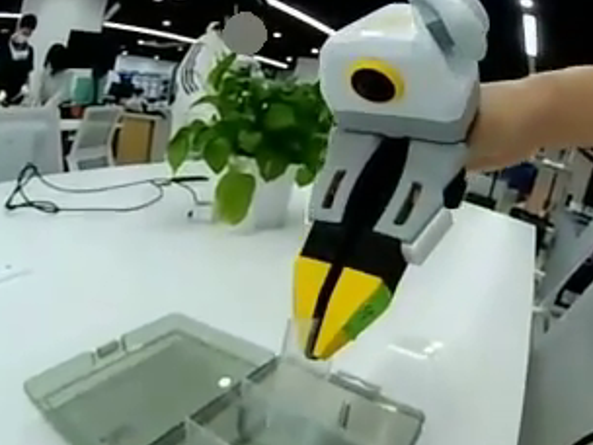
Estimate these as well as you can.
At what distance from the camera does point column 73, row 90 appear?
Looks like 3.241 metres.
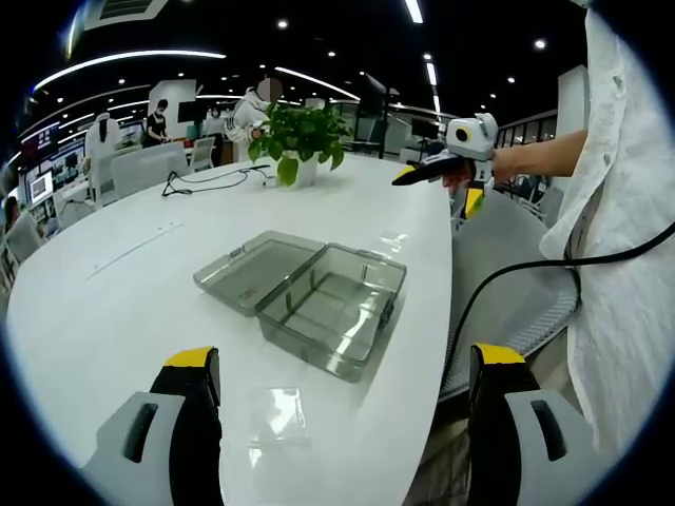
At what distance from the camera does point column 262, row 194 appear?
Looks like 0.634 metres.
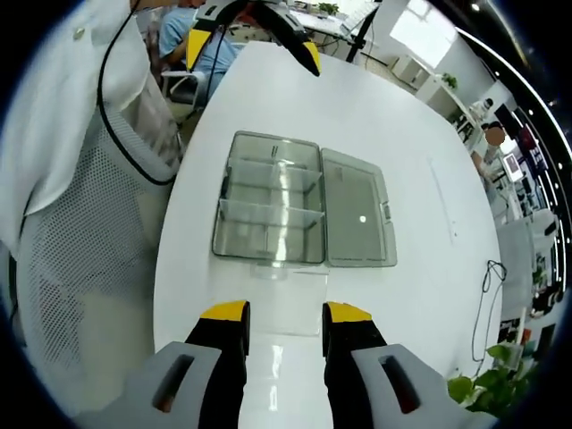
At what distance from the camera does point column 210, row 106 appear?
Looks like 0.292 metres.
